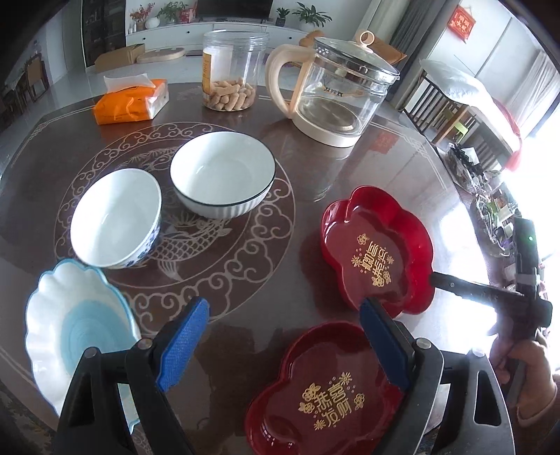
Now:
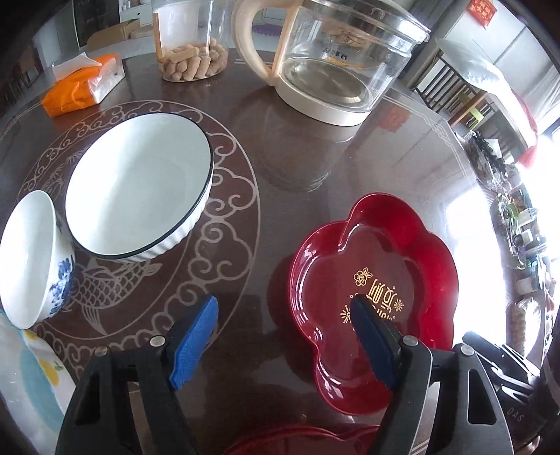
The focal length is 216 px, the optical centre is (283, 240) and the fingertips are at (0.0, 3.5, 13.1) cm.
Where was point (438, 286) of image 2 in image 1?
[416, 244]
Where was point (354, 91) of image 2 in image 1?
[348, 121]
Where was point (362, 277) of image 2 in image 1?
[362, 239]
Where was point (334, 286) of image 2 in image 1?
[344, 243]
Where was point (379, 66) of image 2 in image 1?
[366, 100]
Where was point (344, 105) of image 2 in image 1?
[341, 132]
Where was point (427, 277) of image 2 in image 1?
[408, 240]
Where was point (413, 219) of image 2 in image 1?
[393, 203]
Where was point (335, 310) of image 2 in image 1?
[347, 258]
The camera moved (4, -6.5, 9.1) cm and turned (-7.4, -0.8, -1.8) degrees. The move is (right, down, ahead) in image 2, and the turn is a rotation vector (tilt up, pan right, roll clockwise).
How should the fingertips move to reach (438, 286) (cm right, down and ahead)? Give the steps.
Same point in image 1: (416, 244)
Lens distortion: too large to triangulate
Depth ~ 17.5 cm
Right of the camera ~ 15.8 cm
Down from the camera ~ 4.6 cm
Offset = (right, down, depth) - fingertips = (15.8, 4.6, 17.5) - (0.0, 3.5, 13.1) = (15.8, 1.1, 4.4) cm
Would closing now pinch that exact spot? no
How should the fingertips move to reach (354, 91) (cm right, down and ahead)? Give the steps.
Same point in image 1: (348, 121)
Lens distortion: too large to triangulate
Depth ~ 21.3 cm
Right of the camera ~ 8.9 cm
Down from the camera ~ -18.8 cm
Offset = (right, down, depth) - fingertips = (8.9, -18.8, 21.3) - (0.0, 3.5, 13.1) = (8.9, -22.3, 8.2) cm
Would closing now pinch that exact spot? no
